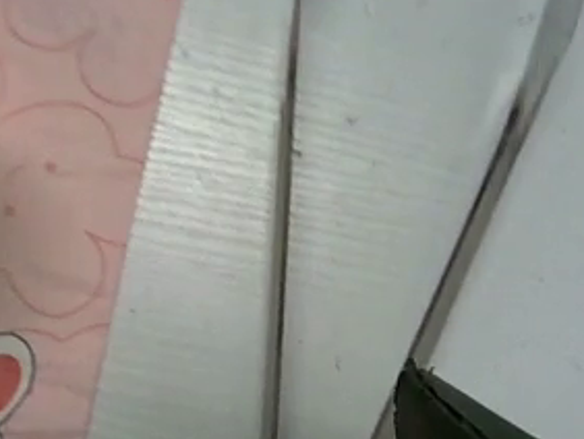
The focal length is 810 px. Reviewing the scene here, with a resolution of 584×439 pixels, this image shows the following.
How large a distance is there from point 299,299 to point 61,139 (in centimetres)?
10.1

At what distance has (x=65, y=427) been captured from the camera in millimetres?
273

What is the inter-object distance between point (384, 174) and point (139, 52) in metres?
0.096

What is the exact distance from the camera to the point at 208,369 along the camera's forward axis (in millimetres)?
279

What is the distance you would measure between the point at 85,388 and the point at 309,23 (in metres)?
0.150

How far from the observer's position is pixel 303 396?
28.1 cm

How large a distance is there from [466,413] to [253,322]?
16.6 centimetres

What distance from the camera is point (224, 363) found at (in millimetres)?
280

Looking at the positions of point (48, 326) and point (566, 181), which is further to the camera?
point (566, 181)

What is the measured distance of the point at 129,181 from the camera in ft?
0.929

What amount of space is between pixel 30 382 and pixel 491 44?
201mm

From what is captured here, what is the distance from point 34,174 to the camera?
0.280 metres

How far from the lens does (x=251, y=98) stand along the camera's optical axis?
289mm

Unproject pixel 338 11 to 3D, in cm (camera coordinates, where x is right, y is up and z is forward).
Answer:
(1.6, 7.2, 29.5)

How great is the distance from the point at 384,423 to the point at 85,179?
0.442ft

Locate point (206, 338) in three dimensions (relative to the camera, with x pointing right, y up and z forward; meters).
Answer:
(-0.030, -0.042, 0.280)

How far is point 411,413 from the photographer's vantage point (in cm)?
14.0

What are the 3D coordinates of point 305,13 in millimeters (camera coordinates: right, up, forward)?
(4, 72, 294)

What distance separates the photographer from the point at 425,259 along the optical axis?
289mm
